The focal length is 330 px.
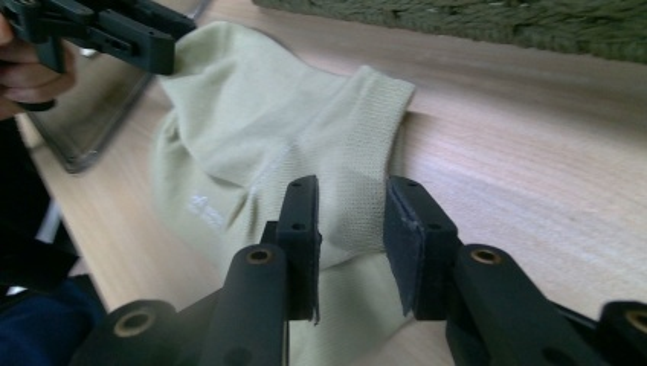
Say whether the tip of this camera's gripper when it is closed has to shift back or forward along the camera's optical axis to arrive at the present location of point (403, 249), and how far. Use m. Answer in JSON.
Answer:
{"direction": "back", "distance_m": 0.035}

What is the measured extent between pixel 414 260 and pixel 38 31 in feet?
0.713

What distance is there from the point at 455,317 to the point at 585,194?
0.207 feet

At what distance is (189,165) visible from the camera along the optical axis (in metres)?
0.188

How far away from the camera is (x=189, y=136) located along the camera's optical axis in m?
0.188

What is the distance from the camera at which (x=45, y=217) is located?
1.271m

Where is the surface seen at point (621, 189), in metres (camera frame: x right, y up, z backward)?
(0.084, -0.002, -0.093)

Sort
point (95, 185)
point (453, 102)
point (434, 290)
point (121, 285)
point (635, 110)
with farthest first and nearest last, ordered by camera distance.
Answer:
1. point (95, 185)
2. point (121, 285)
3. point (453, 102)
4. point (635, 110)
5. point (434, 290)

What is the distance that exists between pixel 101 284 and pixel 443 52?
0.711 ft

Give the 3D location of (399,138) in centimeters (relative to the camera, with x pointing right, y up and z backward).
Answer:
(3.0, 1.7, -13.1)

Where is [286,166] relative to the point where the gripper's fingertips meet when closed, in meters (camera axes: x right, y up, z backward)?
(-0.024, 0.013, -0.023)

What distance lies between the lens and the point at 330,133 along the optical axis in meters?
0.125

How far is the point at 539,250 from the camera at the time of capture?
0.096 m

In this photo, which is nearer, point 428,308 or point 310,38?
point 428,308

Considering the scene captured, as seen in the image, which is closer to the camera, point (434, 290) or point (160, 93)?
point (434, 290)

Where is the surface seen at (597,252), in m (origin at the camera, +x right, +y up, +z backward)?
(0.075, -0.019, -0.090)

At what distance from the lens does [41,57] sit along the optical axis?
19.4 centimetres

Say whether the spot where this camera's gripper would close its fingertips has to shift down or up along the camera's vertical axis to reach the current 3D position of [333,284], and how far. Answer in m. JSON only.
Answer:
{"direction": "down", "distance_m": 0.031}

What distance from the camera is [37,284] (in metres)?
0.465

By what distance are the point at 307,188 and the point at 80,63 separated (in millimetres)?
377

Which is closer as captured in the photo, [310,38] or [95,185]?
[310,38]

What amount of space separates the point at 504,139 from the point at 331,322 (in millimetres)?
88

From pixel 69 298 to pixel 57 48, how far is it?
9.47 inches

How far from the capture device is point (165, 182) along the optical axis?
0.187m

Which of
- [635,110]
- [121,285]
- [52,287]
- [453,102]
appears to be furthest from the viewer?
[52,287]

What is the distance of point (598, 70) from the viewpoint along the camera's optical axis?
0.348ft

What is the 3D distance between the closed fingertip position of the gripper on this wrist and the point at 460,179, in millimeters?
40
